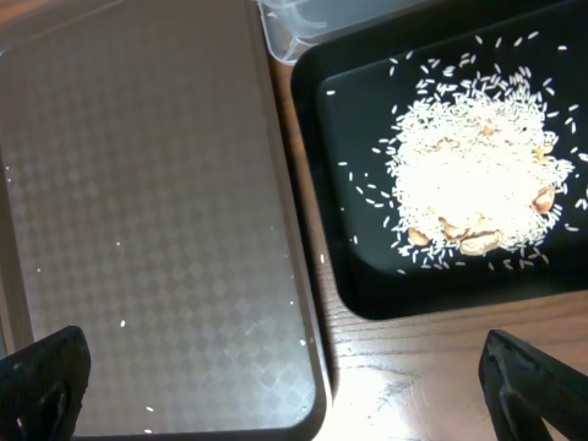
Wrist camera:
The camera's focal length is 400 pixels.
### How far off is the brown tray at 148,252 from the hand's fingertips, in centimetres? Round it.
28 cm

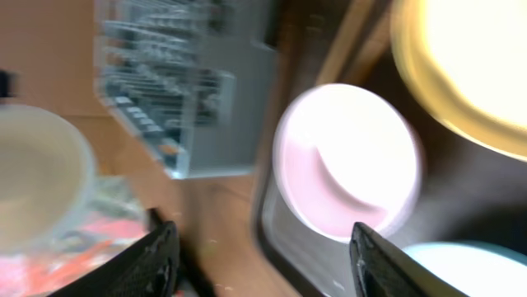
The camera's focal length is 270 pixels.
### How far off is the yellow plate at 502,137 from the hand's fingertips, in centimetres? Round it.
16 cm

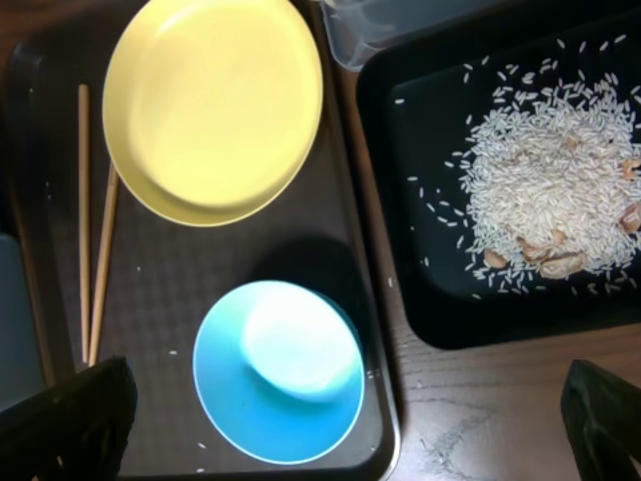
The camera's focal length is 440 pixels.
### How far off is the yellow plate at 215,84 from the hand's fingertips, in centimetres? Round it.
30 cm

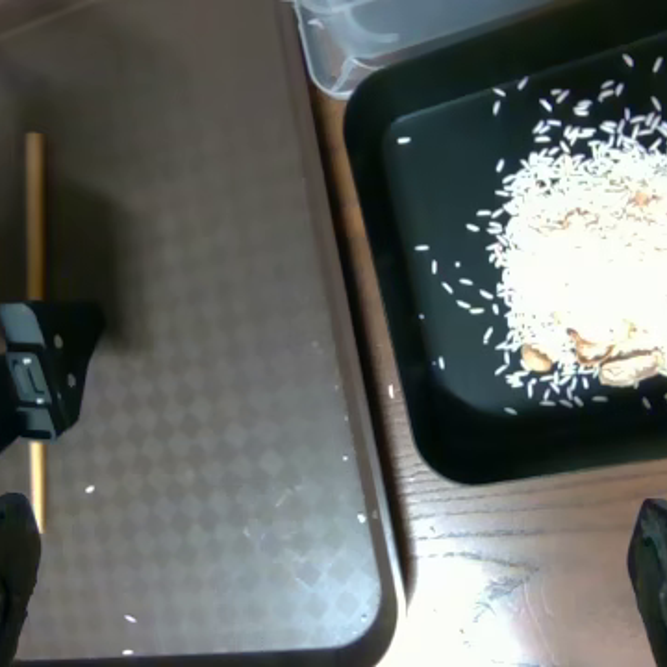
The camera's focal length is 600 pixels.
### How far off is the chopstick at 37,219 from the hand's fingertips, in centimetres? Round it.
33 cm

